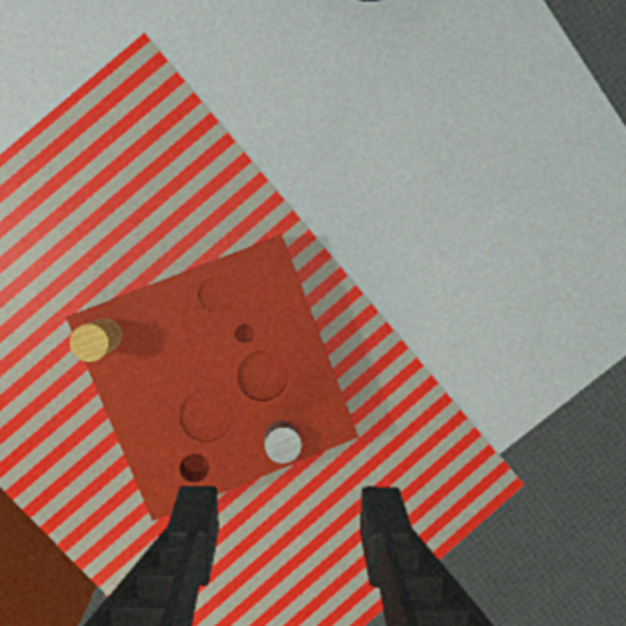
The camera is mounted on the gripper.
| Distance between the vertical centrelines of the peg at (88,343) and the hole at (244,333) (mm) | 116mm |
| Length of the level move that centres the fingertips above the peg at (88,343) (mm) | 126mm |
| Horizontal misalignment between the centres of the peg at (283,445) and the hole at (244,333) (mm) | 96mm |
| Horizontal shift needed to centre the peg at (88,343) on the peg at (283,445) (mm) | 173mm |
